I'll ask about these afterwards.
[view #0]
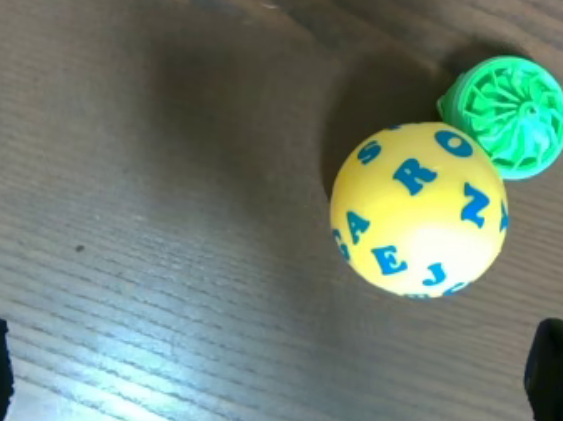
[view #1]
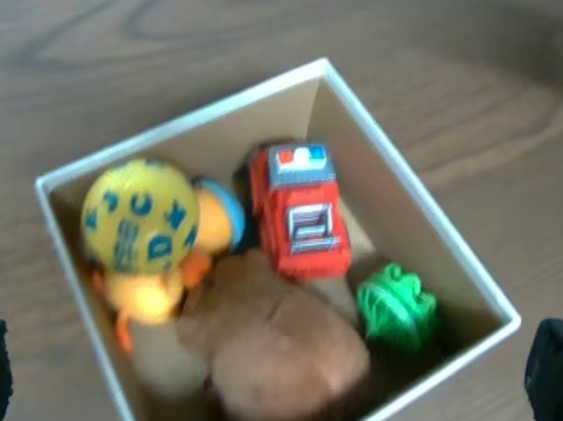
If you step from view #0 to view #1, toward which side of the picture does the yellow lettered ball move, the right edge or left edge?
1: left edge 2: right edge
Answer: 1
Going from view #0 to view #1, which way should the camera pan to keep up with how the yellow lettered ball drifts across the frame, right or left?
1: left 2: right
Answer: 1
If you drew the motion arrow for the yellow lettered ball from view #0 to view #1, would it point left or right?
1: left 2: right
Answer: 1
